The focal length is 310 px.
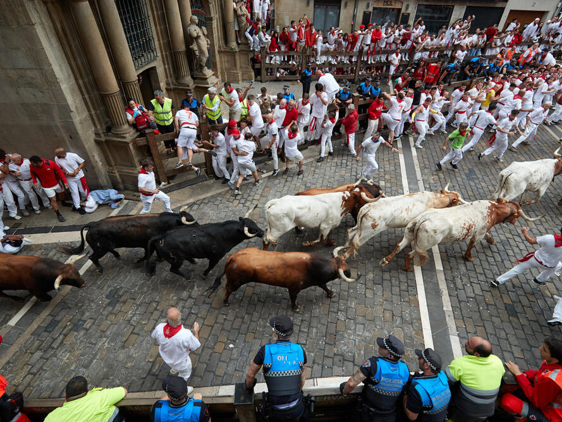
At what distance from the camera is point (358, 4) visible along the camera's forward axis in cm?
2302

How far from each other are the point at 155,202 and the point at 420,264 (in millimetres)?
7375

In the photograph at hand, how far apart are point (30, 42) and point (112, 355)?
7.19 metres

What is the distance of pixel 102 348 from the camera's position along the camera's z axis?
5652 mm

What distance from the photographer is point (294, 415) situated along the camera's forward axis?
157 inches

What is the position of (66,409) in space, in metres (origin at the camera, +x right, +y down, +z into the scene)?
(-2.47, 2.28, 3.58)

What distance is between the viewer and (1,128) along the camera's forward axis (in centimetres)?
860

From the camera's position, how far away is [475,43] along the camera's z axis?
2030cm

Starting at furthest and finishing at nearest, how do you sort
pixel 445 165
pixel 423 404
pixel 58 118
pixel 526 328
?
pixel 445 165 > pixel 58 118 > pixel 526 328 > pixel 423 404

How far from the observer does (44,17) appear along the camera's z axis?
721 cm

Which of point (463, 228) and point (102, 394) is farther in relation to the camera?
point (463, 228)

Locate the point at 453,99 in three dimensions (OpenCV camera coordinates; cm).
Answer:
(747, -482, 1352)

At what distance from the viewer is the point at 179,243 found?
6.35 meters

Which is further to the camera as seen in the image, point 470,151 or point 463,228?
point 470,151

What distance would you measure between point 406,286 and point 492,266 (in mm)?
2401

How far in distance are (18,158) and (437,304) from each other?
34.8 feet

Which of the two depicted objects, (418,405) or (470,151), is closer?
(418,405)

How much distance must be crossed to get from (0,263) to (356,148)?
11131mm

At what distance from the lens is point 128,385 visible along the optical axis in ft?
17.0

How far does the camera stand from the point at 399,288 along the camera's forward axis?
6894 mm

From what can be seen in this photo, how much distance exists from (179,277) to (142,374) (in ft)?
7.07

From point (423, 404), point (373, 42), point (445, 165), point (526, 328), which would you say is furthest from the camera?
point (373, 42)

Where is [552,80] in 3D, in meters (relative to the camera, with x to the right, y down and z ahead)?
(12.08, -5.80, 13.92)
